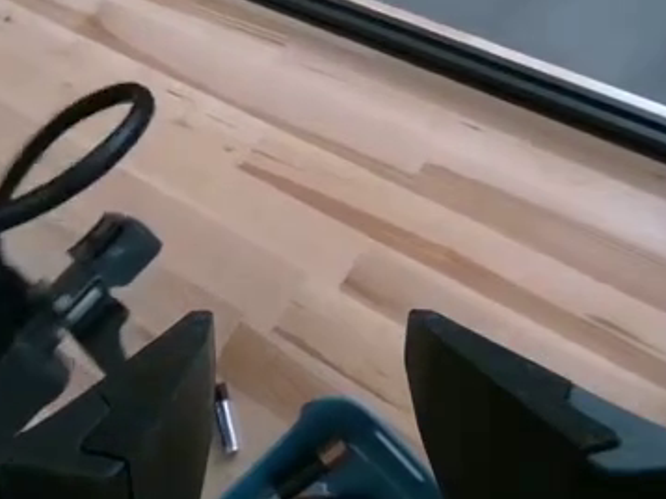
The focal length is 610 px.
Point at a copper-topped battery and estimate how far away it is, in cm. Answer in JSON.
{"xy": [307, 472], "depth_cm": 35.0}
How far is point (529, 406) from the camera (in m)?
0.069
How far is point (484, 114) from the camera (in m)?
0.438
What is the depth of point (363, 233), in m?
0.417
